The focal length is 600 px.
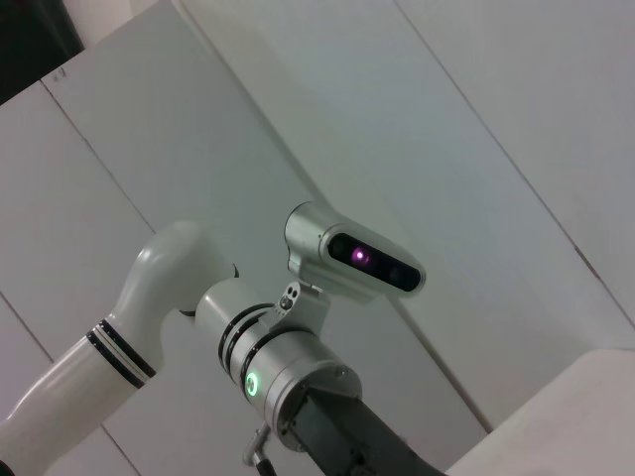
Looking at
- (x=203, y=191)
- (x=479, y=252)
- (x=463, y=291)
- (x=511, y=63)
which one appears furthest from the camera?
(x=203, y=191)

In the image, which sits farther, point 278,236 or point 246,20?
point 278,236

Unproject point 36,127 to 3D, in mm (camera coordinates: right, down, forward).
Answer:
(-678, -268, 1428)

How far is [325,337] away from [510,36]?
1.026m

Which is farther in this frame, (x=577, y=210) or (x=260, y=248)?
(x=260, y=248)

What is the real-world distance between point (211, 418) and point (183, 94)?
79.0cm

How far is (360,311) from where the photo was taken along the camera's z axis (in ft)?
4.884

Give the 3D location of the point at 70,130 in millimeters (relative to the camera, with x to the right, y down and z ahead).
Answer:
(-599, -262, 1434)

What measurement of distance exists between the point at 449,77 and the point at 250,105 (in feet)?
2.777

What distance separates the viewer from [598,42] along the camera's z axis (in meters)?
0.495

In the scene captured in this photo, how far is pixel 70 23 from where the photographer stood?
9.913ft

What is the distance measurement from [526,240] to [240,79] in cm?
88.4

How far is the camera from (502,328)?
1.021 metres

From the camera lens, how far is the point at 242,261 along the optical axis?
4.819ft

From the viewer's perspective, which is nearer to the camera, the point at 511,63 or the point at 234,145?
the point at 511,63

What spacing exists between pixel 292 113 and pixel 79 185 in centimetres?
56.5

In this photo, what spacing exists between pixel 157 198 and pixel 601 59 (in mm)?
1142

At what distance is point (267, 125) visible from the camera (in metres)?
1.464

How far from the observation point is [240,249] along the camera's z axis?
146.8 cm

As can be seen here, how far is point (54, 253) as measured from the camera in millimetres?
1435

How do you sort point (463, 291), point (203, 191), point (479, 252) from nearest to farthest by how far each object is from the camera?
point (479, 252), point (463, 291), point (203, 191)

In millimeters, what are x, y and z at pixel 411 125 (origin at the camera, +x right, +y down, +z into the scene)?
(121, -160, 833)

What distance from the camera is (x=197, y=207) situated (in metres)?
1.459
